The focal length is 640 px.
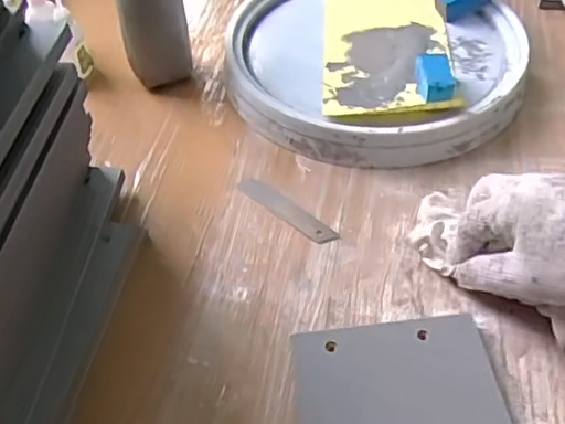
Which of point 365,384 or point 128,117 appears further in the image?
point 128,117

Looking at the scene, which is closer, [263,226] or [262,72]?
[263,226]

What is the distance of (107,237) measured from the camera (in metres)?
0.51

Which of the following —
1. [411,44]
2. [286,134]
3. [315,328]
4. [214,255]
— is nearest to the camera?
[315,328]

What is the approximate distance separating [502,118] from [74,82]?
0.37 metres

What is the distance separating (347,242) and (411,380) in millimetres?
128

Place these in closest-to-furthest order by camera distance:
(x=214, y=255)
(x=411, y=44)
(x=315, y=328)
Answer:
(x=315, y=328), (x=214, y=255), (x=411, y=44)

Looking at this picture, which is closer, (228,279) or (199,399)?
(199,399)

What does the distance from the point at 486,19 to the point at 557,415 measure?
435 millimetres

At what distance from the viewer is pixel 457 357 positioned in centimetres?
43.0

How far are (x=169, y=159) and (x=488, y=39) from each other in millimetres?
348

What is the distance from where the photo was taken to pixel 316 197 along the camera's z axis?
546mm

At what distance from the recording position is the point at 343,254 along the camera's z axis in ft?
1.65

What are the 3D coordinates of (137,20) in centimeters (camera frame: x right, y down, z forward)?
(-13.7, -18.0, 60.6)

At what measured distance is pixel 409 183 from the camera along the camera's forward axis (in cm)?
54.8

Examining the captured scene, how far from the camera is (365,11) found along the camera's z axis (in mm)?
695

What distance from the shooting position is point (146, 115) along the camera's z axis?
2.103ft

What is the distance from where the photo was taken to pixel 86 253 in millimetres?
507

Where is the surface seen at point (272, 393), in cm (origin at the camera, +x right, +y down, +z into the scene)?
(-0.7, 12.1, 42.8)

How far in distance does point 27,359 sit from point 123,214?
0.14 m

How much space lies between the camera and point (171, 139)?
23.73 inches

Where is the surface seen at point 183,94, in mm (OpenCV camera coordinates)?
(-100, -119, 650)

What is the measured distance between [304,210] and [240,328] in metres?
0.12
